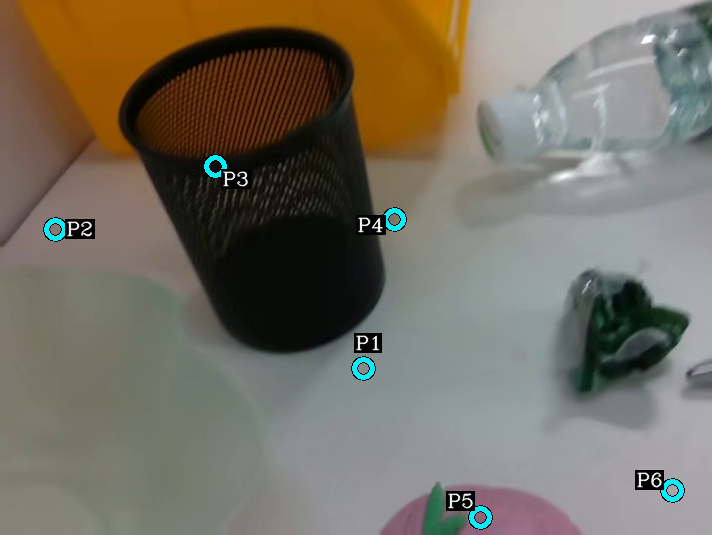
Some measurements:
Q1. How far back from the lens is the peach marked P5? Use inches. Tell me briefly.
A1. The peach marked P5 sits about 8.8 in away.

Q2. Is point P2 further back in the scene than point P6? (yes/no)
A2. Yes

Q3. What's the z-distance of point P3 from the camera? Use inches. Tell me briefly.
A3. Looks like 8.4 in.

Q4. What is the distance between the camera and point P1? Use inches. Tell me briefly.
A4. Roughly 10.8 in from the viewpoint.

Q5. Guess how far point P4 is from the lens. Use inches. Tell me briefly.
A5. Close to 13.1 in.

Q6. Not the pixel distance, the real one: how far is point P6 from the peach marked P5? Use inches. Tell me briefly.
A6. Roughly 2.5 in.

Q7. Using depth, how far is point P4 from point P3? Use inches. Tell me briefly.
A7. Estimated: 5.3 in.

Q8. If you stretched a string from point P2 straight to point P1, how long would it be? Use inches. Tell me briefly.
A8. Straight line: 7.8 in.

